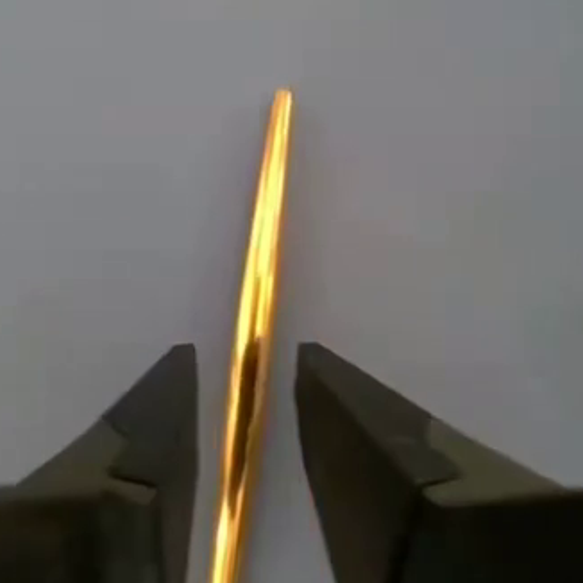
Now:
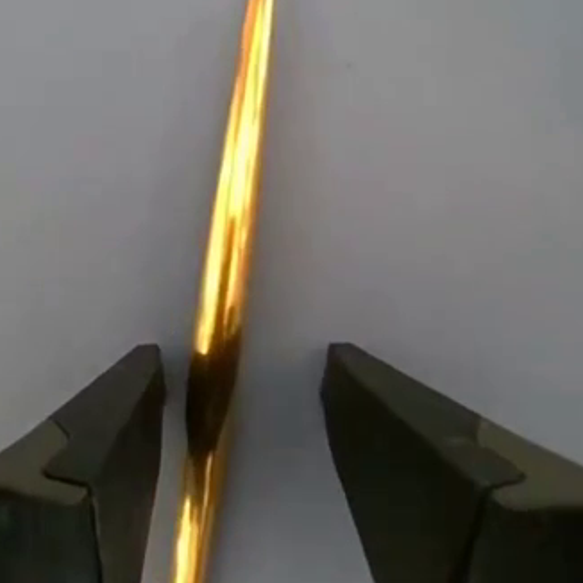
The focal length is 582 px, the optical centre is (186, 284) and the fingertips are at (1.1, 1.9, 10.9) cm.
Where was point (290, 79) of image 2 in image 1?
[304, 170]
